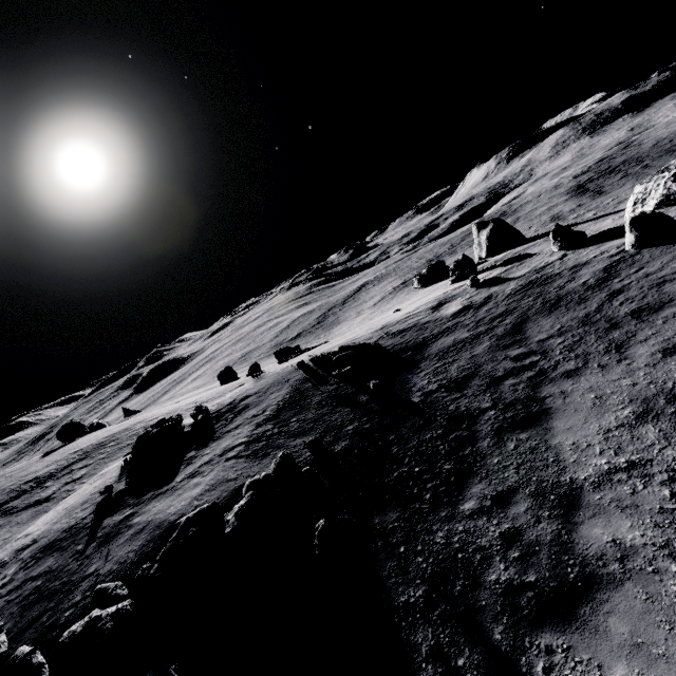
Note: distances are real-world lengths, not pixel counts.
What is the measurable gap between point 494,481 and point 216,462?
367 inches

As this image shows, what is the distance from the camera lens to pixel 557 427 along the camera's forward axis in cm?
793

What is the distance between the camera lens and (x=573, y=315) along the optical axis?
11773mm

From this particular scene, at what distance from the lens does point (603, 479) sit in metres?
6.38

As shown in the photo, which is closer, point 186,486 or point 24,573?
point 186,486

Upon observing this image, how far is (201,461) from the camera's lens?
13.0m

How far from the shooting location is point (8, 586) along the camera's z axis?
1209 centimetres

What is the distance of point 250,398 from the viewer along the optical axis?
17203 millimetres

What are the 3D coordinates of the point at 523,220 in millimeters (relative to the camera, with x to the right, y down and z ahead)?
(30130, -19142, 54938)

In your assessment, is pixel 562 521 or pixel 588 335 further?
pixel 588 335

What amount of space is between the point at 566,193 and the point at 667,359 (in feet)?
201

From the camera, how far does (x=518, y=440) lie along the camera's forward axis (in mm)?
8047

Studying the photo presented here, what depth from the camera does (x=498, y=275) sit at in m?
20.8

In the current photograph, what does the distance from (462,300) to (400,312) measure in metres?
5.86

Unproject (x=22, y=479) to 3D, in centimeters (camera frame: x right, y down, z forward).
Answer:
(-2501, 1119, 2681)

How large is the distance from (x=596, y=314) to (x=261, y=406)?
43.8 feet

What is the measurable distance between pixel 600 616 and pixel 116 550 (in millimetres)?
11991

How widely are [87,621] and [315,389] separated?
9566 mm

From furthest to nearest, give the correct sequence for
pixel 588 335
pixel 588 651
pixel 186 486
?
pixel 186 486 → pixel 588 335 → pixel 588 651

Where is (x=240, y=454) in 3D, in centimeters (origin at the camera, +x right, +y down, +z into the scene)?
(-346, 414, 1198)

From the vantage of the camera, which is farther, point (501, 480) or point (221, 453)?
point (221, 453)

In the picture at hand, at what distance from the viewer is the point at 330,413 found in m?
12.5

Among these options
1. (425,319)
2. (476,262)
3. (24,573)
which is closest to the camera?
(24,573)
